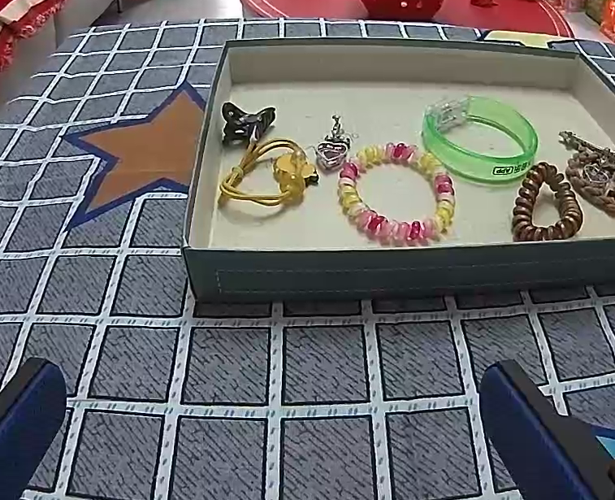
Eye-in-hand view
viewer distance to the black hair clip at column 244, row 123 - 28.7 cm
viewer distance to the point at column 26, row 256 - 23.8 cm
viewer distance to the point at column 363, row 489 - 16.4 cm
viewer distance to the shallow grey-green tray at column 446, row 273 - 21.0 cm
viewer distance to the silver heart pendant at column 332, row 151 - 28.6 cm
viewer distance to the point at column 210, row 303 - 22.0 cm
